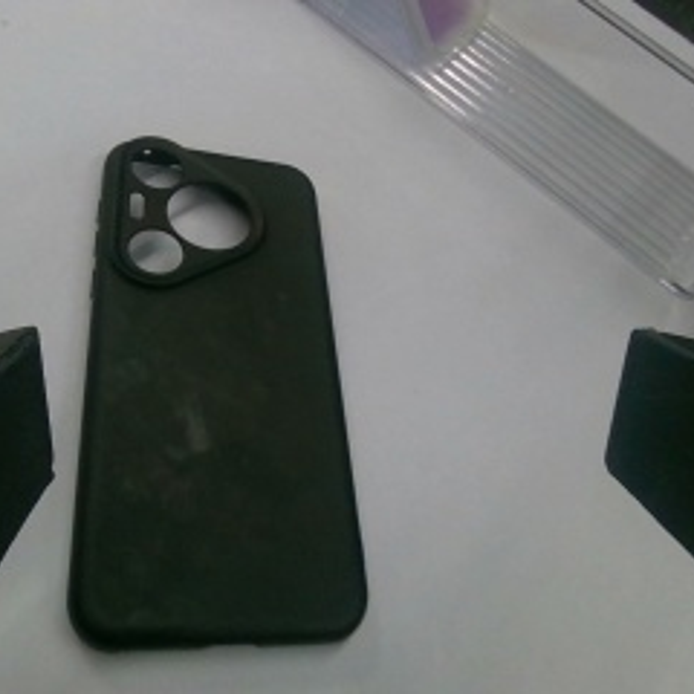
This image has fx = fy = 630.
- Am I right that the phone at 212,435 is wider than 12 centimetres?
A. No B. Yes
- A
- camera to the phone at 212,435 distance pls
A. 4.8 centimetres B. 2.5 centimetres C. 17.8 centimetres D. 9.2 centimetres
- C
